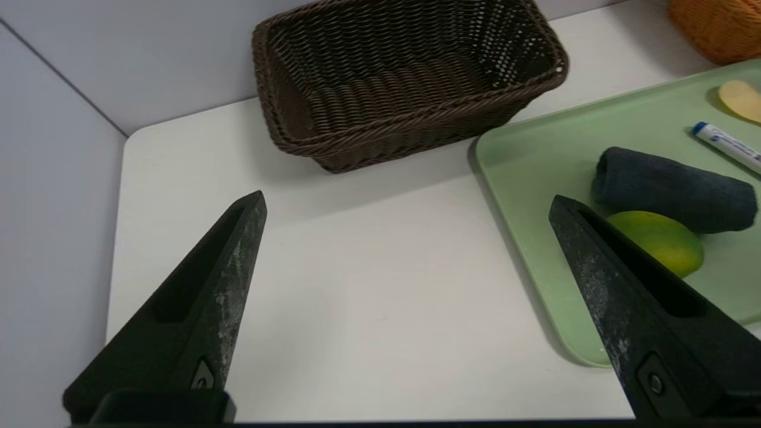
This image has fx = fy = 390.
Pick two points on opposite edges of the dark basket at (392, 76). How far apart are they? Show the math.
True span: about 29.9 cm
Edges: (261, 103), (553, 31)
Apparent span = sqrt((553 - 261)^2 + (103 - 31)^2) = 301 px
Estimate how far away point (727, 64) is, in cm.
46.2
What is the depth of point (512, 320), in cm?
35.4
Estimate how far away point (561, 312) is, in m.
0.35
